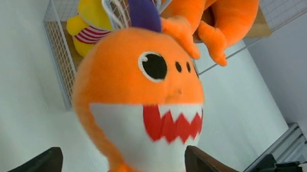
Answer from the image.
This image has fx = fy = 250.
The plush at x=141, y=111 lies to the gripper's right.
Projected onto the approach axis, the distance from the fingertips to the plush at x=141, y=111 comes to 3.4 cm.
